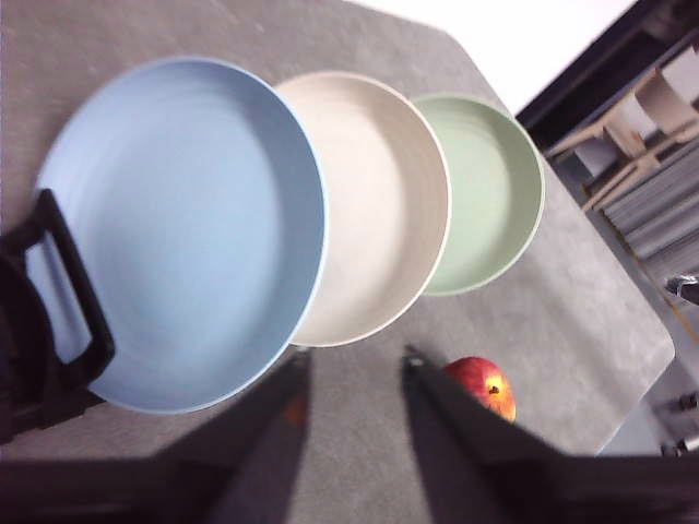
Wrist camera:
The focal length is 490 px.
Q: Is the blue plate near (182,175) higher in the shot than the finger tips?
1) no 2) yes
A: 2) yes
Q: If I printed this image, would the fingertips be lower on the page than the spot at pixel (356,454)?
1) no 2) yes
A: 1) no
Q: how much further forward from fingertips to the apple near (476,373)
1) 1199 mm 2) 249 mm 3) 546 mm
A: 2) 249 mm
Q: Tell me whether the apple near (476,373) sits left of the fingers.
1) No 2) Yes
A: 1) No
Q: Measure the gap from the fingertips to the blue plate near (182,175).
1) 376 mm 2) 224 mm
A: 2) 224 mm
